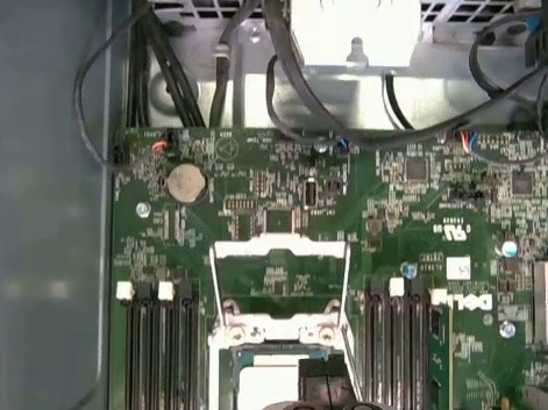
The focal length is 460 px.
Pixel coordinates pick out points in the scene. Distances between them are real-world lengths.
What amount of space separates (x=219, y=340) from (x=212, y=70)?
15.1 cm

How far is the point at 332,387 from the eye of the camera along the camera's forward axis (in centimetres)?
13.1

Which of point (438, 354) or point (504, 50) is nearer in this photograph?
point (438, 354)

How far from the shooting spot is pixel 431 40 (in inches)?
10.25

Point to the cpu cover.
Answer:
(280, 245)

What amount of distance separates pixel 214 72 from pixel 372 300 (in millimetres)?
155

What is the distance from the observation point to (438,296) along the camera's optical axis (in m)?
0.224

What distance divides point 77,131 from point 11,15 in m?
0.062

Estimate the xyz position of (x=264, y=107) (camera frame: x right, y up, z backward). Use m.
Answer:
(-0.005, 0.056, -0.263)

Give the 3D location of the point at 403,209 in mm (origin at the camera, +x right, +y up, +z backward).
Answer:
(69, -2, -245)

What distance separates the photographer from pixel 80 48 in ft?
0.703

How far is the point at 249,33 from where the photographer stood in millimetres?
260

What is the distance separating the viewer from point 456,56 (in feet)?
0.852

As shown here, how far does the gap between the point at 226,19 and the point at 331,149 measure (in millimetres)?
94

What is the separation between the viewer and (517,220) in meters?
0.243

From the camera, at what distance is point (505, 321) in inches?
9.55

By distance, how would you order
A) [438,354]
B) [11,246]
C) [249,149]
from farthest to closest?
[249,149], [438,354], [11,246]

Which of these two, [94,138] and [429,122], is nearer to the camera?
[94,138]
